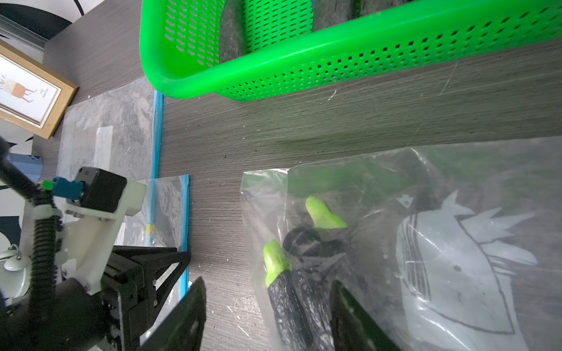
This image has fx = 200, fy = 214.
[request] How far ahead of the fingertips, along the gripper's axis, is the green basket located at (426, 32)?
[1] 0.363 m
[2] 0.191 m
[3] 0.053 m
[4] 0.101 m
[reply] [3]
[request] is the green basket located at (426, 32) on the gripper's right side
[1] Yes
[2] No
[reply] [1]
